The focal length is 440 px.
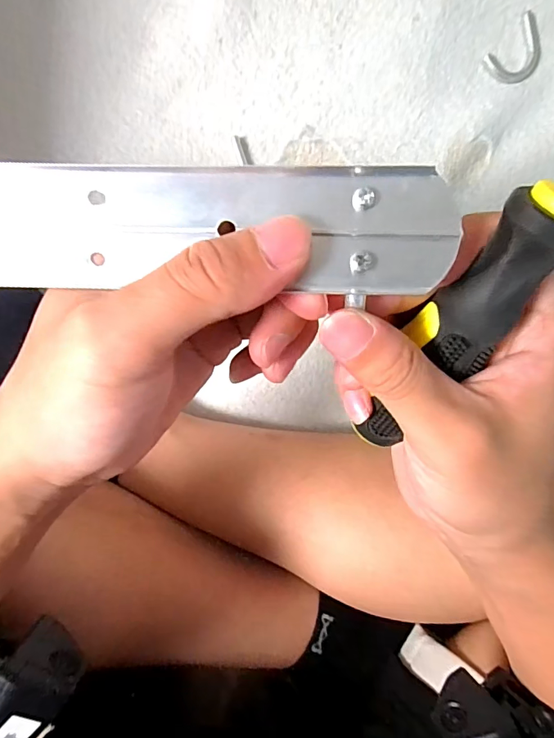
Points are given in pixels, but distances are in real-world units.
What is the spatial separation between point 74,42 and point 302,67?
0.154 meters

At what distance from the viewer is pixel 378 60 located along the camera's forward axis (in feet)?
1.013

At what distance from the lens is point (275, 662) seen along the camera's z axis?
0.980 ft

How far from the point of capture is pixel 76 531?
9.88 inches

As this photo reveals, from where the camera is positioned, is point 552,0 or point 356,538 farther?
point 552,0

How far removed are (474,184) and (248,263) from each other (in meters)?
0.281

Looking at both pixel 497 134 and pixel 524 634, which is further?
pixel 497 134

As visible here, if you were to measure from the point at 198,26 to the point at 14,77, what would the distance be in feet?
0.420

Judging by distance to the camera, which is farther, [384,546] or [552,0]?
[552,0]

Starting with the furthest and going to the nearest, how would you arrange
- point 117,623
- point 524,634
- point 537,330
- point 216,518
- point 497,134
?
1. point 497,134
2. point 216,518
3. point 117,623
4. point 524,634
5. point 537,330

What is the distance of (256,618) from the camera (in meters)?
0.291

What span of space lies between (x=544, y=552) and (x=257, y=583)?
19.0cm

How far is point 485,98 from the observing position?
1.035 ft

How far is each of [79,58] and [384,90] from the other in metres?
0.211

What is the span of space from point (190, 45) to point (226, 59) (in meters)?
0.025

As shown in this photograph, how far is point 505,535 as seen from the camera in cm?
14.9

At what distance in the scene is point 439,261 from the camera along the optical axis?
0.122m

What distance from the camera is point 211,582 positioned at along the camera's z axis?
282 mm

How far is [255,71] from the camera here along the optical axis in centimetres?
30.4

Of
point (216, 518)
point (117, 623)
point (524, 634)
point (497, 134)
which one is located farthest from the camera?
point (497, 134)

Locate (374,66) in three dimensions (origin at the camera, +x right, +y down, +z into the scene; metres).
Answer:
(0.069, -0.212, 0.309)

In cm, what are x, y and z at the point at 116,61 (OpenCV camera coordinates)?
(-10.9, -20.8, 29.7)

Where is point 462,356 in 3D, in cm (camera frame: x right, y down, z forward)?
(5.9, -0.4, 14.1)
